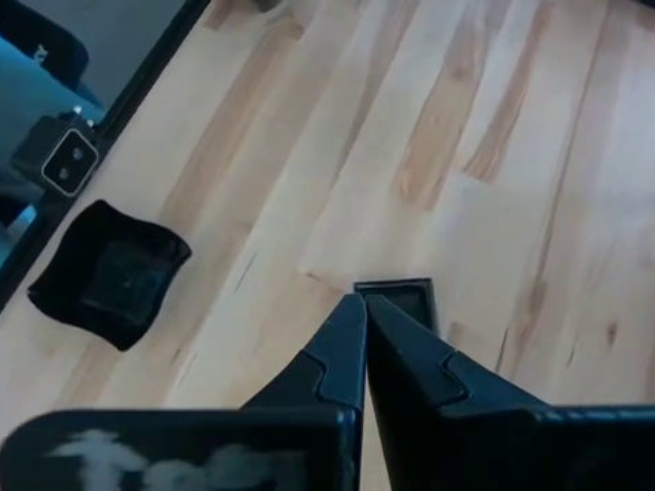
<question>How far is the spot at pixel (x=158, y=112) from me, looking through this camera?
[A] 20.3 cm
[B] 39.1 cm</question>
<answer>B</answer>
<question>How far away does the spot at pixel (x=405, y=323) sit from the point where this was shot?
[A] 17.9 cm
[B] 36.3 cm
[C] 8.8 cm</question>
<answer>C</answer>
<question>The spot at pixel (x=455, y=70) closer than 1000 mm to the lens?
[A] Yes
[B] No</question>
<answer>A</answer>
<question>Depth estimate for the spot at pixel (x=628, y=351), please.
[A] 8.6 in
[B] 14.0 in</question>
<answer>B</answer>
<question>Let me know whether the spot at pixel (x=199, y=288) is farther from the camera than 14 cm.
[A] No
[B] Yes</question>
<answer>B</answer>
